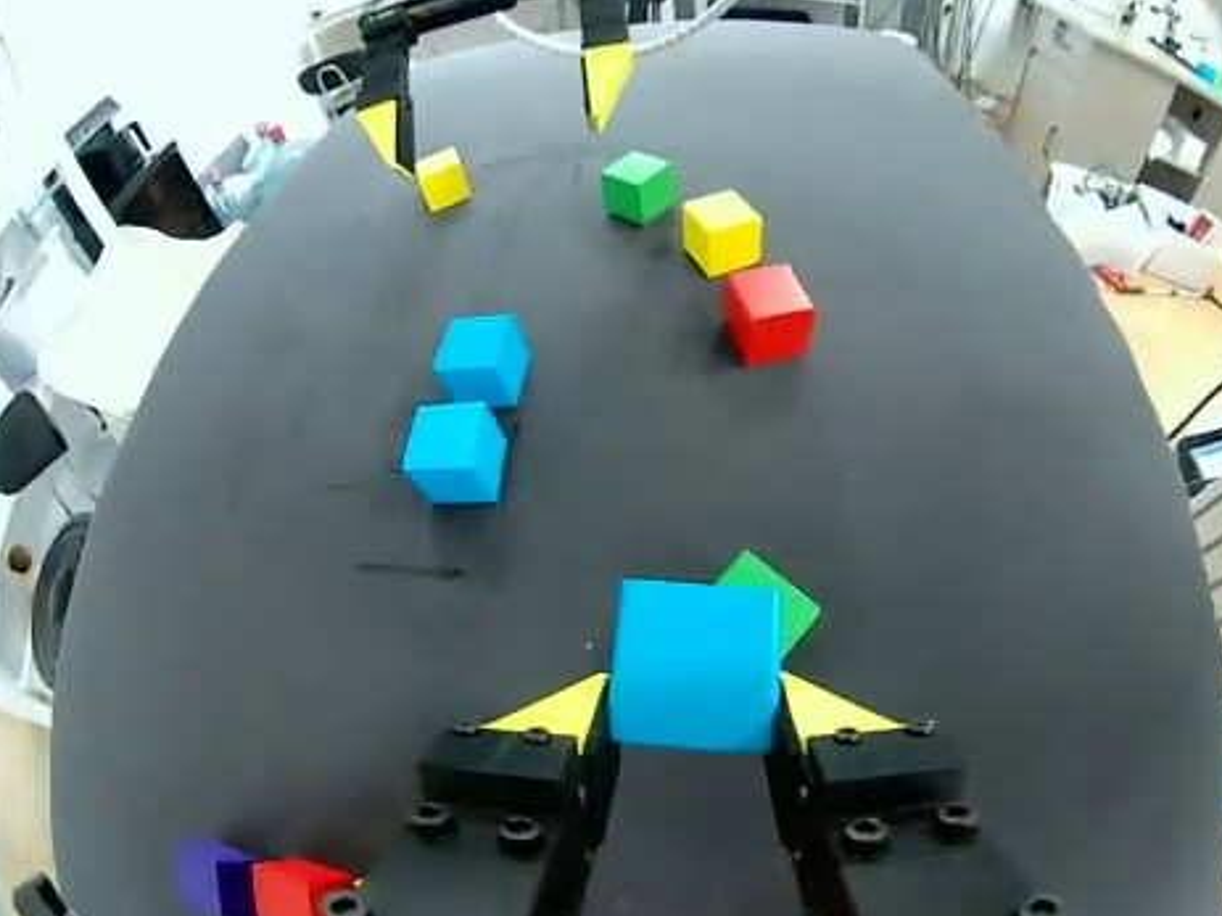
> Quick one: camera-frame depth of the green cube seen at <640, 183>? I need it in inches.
11
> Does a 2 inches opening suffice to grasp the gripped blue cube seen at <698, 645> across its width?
Yes
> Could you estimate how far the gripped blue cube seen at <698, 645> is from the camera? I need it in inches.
4
